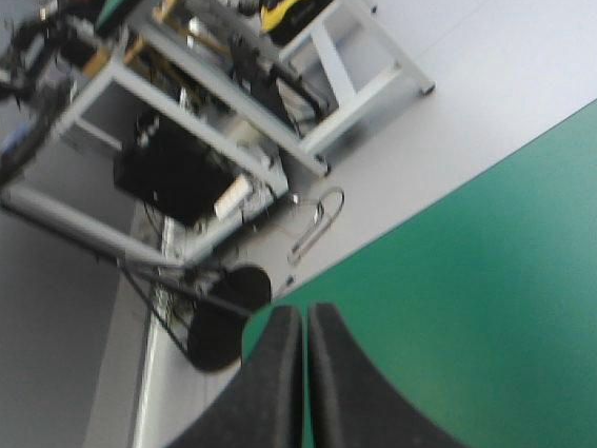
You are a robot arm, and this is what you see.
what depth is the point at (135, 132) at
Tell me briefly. In camera coordinates, the point at (135, 132) has a depth of 2396 mm.
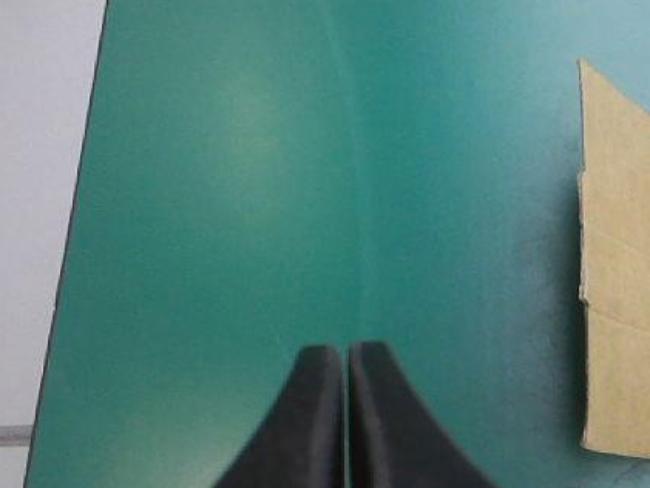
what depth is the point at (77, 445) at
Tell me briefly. In camera coordinates, the point at (77, 445) has a depth of 441 mm.
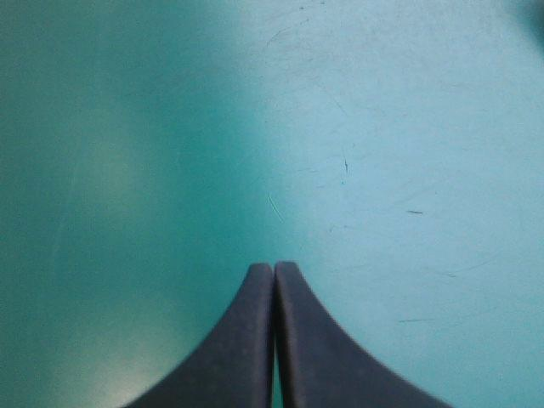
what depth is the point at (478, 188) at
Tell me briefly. In camera coordinates, the point at (478, 188) has a depth of 255 mm.
